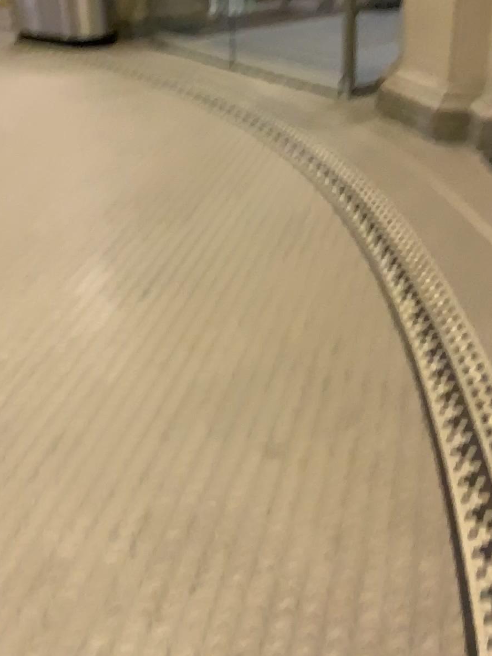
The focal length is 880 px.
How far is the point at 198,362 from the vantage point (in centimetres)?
264

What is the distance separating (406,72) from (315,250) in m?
2.08

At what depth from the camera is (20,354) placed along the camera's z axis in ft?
8.92

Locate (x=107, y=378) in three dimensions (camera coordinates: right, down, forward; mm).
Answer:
(-405, 150, 2576)

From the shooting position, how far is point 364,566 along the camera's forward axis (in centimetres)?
187

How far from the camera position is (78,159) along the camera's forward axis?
14.8 ft

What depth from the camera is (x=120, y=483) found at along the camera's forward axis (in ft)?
7.05

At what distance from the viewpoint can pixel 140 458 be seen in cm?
223

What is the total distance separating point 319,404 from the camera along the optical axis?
2.43 m

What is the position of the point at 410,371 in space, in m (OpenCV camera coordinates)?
(0.48, 0.12, 2.57)

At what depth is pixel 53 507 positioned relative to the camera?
2.07 meters

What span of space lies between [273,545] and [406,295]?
131 cm

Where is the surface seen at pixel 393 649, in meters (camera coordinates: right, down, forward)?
(0.28, 0.60, 1.68)

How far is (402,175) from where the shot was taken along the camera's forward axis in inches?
162

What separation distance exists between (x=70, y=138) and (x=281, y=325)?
2548 millimetres

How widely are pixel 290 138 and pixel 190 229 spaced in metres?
1.33
